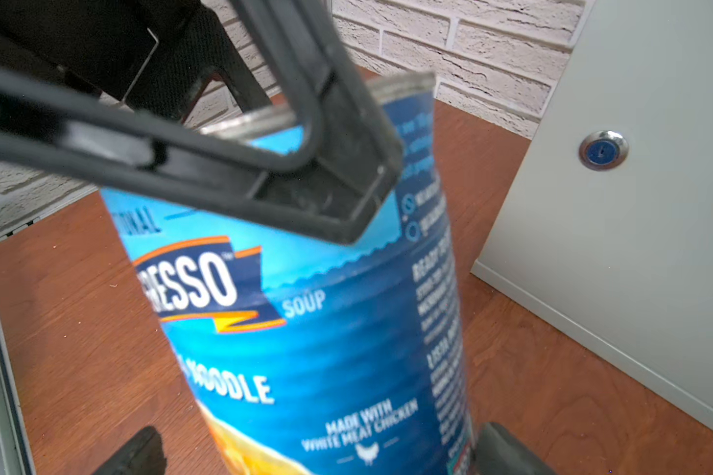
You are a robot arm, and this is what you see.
Relative to the gripper, how far over to the left or right is the can @ (326, 355), in meters? Leave out the unit. Use signs: + is right. -> 0.002
In the gripper frame, how far must I translate up or down so I'm aligned with the can @ (326, 355), in meters? Leave out the unit. Count down as positive. -> -0.046
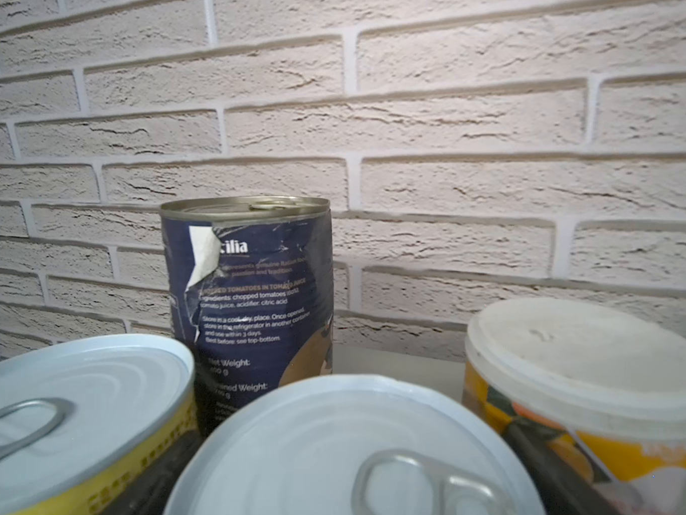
Relative to the gripper, how far over to the left or right is the short can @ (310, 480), in meters? Leave out the unit. Positive means right. -> -0.008
